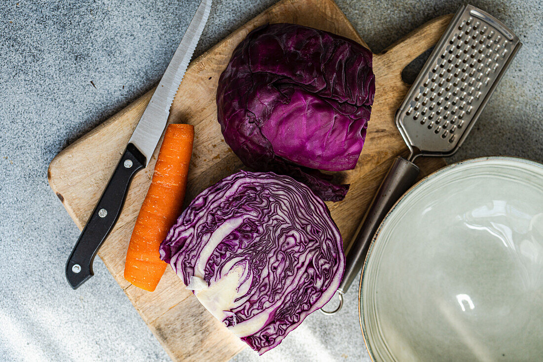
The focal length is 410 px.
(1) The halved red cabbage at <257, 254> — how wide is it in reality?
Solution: 12.3 centimeters.
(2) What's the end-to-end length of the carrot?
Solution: 13.0 centimeters.
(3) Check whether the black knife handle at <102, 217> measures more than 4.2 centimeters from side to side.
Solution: No.
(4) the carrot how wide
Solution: 3.0 centimeters.
